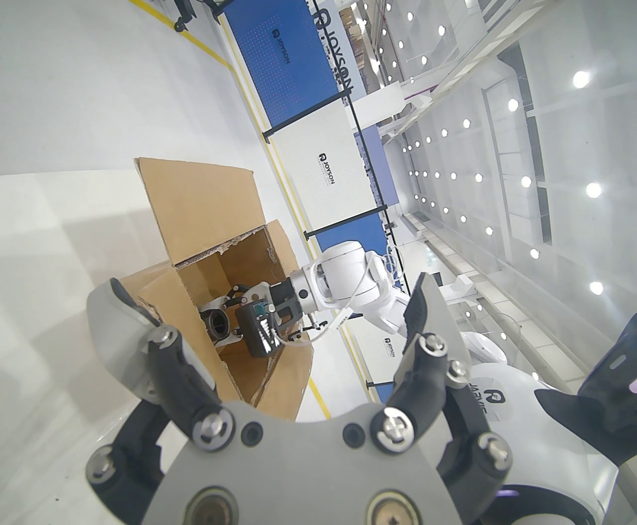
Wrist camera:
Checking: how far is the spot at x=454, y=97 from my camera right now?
Looks like 5711 millimeters.

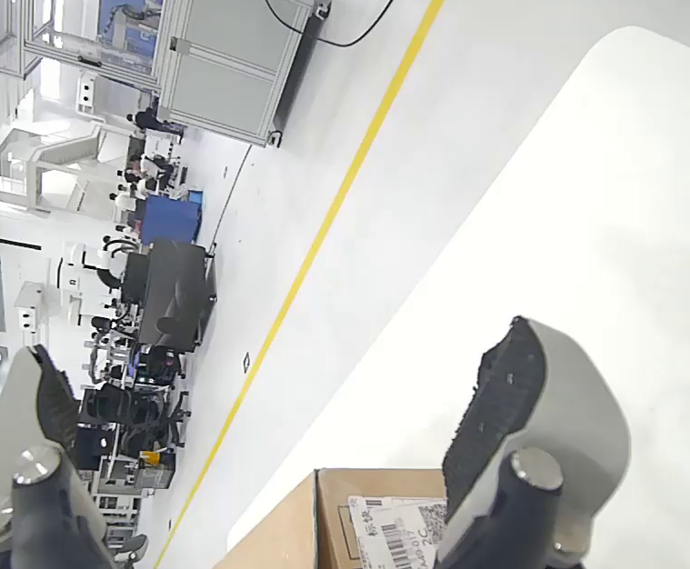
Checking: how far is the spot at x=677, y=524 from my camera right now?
Looks like 246 millimeters.

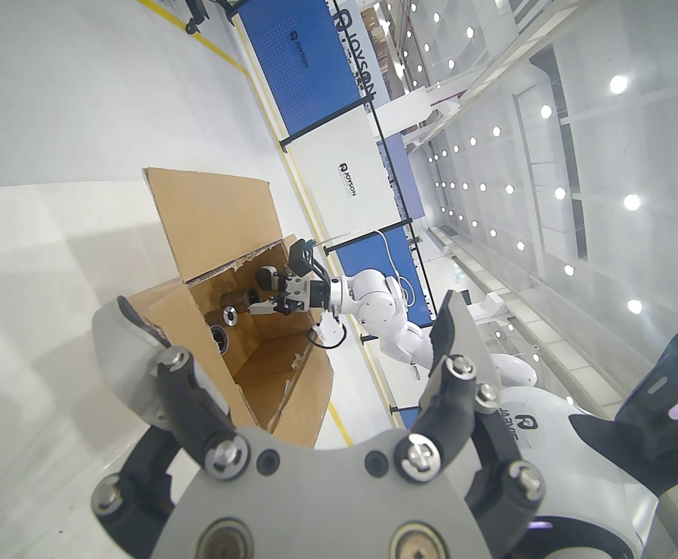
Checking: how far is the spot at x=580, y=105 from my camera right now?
Looks like 3704 millimeters.

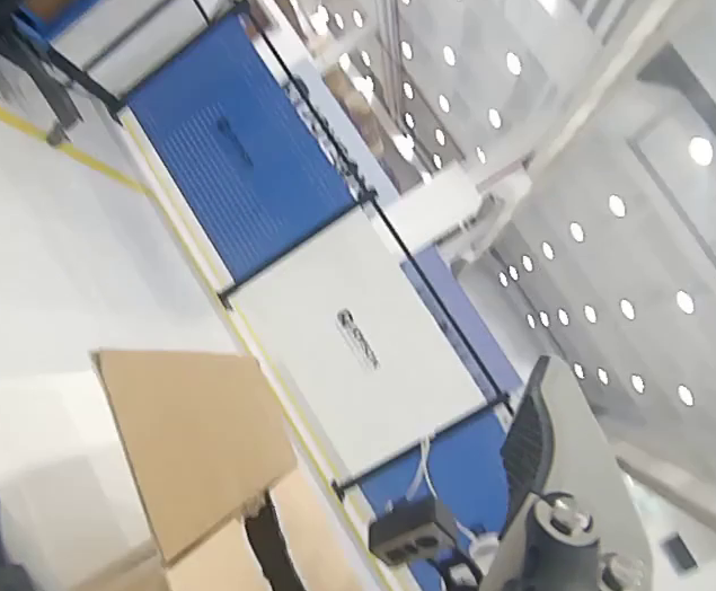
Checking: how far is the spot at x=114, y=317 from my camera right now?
Looks like 1938 millimeters.

